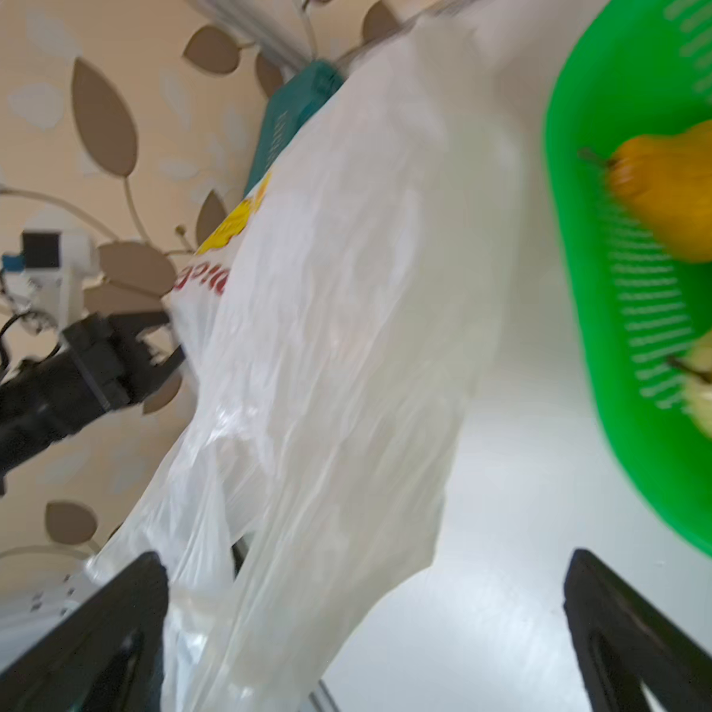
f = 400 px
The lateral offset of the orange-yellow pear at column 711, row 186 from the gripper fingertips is 17.3 centimeters to the right.
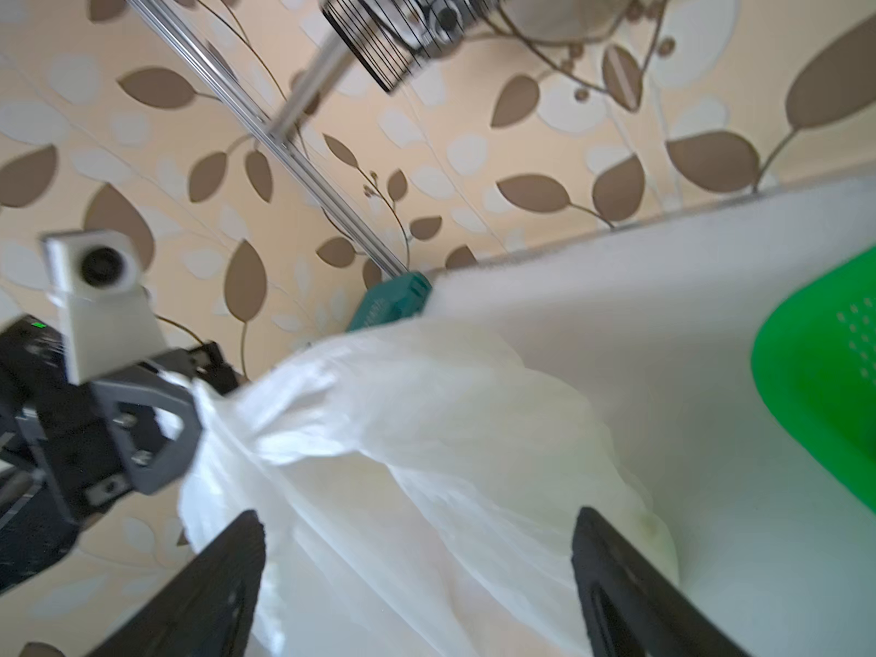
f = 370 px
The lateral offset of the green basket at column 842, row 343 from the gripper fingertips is 27.0 centimeters to the right.
